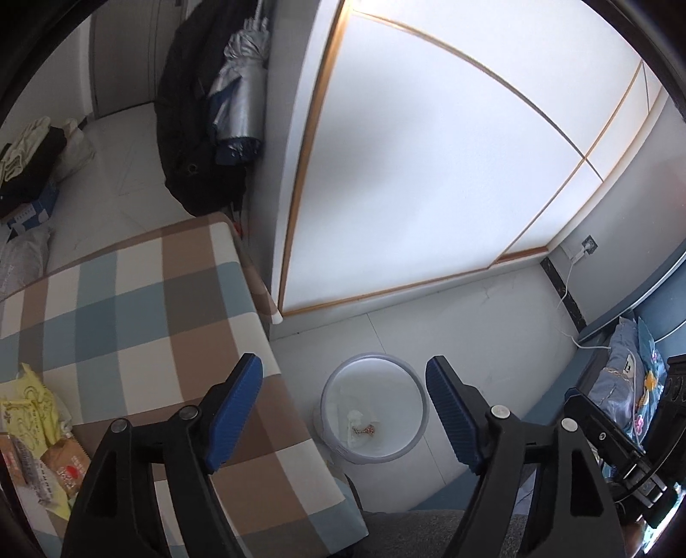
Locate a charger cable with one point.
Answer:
[567,285]

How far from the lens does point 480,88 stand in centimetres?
22.6

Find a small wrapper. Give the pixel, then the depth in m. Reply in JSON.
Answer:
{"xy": [362, 429], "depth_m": 0.572}

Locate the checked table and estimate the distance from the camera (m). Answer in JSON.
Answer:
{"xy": [142, 309], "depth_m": 0.212}

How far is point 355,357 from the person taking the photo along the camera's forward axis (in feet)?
1.514

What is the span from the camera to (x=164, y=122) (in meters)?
0.281

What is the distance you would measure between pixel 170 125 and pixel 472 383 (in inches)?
39.46

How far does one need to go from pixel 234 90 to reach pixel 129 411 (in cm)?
37.7

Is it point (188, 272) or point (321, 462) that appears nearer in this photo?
point (321, 462)

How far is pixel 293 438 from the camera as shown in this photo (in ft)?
0.637

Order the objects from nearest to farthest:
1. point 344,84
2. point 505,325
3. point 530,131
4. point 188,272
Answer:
point 344,84, point 188,272, point 530,131, point 505,325

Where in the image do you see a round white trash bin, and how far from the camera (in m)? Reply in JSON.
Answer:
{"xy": [374, 408], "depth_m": 0.583}

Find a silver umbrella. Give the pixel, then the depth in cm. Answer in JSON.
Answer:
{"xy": [232, 107], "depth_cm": 25.7}

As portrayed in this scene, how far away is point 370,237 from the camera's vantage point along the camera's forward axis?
0.449 m

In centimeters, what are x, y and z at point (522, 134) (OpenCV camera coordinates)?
(31.4, -27.4, 31.9)

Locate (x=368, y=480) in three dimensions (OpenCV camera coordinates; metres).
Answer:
(0.065, 0.469, 0.536)

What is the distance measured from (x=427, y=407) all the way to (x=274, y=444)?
346 millimetres

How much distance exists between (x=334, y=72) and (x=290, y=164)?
111mm

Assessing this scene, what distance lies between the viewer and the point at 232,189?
42.7cm

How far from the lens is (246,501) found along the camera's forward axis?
15.5 centimetres

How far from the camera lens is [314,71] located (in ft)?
0.565
